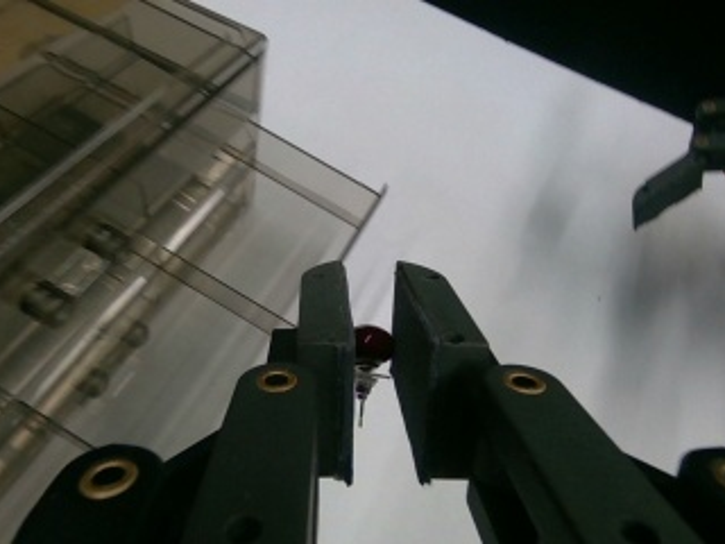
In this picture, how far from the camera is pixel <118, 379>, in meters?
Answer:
0.209 meters
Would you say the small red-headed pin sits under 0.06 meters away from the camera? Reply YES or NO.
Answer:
NO
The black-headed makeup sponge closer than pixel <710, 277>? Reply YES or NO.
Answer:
can't see any black-headed makeup sponge
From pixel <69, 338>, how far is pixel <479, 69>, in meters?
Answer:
0.364 meters
